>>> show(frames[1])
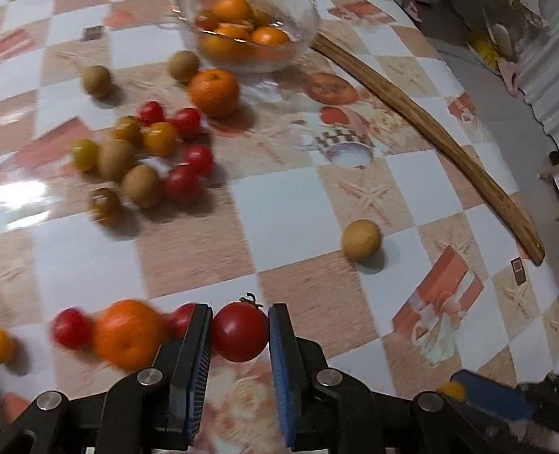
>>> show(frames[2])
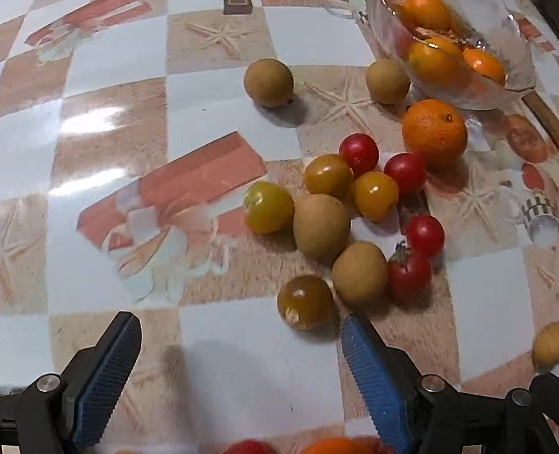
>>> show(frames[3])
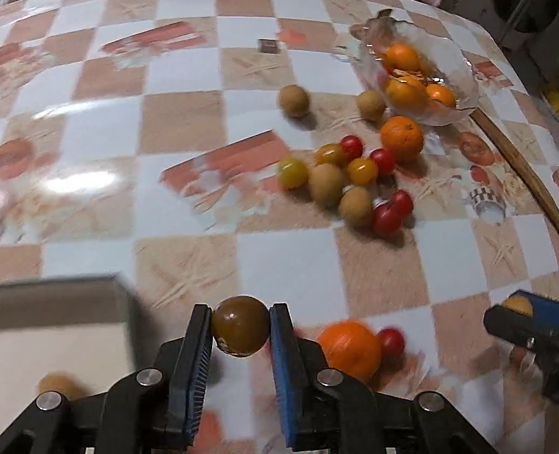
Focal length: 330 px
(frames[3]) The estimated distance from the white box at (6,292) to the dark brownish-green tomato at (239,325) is 0.143m.
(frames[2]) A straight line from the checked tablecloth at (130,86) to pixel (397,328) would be 0.189m long.
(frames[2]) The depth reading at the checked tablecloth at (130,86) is 0.162m.
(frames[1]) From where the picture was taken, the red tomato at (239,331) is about 0.110m away.
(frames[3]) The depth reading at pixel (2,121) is 0.207m.
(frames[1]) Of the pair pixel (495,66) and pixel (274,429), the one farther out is pixel (495,66).
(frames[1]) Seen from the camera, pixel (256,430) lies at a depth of 0.161m.
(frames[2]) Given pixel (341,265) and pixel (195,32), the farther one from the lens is pixel (195,32).
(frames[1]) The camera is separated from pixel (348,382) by 0.077m.
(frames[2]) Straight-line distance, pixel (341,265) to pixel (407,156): 0.065m.
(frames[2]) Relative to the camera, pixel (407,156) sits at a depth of 0.150m.
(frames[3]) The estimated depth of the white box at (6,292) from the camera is 0.139m.
